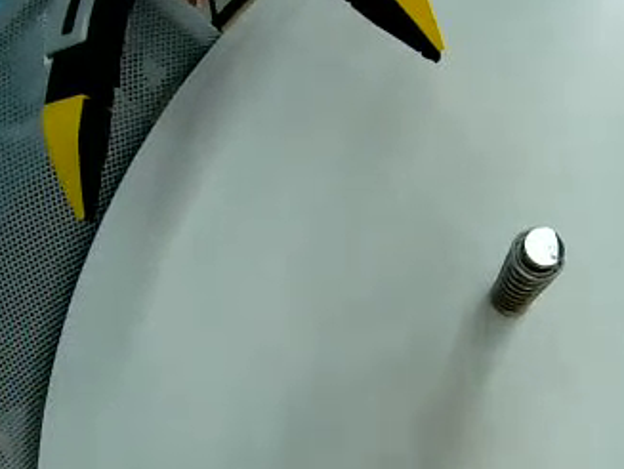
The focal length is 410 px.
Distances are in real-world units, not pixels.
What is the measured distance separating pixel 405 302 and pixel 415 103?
0.102 meters

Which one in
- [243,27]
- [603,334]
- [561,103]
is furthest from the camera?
[243,27]

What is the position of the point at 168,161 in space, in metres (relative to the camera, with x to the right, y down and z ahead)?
(-0.087, -0.047, 0.232)

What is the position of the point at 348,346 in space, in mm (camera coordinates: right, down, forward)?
(14, 45, 158)

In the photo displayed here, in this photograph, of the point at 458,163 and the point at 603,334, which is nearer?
the point at 603,334

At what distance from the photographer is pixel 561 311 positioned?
0.445 feet

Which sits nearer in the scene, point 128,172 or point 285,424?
point 285,424

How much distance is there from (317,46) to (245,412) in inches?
8.05

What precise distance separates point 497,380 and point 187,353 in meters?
0.139

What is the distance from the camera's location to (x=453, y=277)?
0.155m

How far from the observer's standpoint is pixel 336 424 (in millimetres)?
148

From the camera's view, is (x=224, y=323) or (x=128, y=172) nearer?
(x=224, y=323)

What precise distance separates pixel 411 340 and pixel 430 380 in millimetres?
18

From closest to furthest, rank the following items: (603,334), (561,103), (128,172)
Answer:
(603,334), (561,103), (128,172)

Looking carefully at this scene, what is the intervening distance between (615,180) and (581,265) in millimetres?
50

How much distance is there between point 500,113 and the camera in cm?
17.8

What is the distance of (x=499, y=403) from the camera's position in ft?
0.429

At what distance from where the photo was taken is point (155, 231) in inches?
8.45

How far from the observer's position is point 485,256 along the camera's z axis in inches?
6.07

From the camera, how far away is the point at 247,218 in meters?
0.197

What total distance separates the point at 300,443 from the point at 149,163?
184 mm

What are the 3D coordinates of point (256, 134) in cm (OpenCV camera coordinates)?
(-3.2, -5.5, 21.6)

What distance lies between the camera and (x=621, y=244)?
5.40 inches
